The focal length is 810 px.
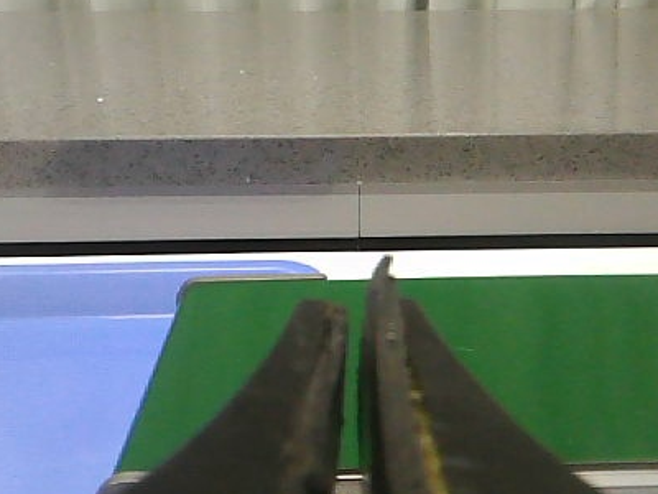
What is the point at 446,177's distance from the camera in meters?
0.607

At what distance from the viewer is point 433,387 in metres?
0.086

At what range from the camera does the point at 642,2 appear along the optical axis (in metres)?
1.079

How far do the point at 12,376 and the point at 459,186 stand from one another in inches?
12.96

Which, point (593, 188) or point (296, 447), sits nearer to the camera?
point (296, 447)

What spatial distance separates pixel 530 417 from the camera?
0.335 meters

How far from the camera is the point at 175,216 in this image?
63.1 centimetres

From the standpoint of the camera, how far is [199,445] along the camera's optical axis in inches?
2.94

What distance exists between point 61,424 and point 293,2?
2.442ft

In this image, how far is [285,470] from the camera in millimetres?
70

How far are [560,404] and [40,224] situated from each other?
439mm

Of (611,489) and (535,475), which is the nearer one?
(535,475)

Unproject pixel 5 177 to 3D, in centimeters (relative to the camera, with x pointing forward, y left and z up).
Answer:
(61.3, 24.0, 5.3)

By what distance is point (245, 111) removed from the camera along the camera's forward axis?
2.167 feet

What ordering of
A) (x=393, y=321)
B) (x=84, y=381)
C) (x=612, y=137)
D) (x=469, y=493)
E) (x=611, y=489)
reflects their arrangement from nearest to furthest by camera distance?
(x=469, y=493), (x=393, y=321), (x=611, y=489), (x=84, y=381), (x=612, y=137)

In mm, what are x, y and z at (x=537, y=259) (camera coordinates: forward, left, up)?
(607, -156, -9)

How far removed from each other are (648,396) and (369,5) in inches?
32.83

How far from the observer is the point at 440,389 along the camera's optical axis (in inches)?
3.37

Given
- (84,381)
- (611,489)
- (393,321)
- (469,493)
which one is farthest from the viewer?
(84,381)

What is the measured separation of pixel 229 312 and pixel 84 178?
24.9 centimetres

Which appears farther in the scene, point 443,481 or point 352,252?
point 352,252

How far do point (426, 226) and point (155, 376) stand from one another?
0.307 m

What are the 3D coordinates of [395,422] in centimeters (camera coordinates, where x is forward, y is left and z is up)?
(8.2, -0.7, -1.7)
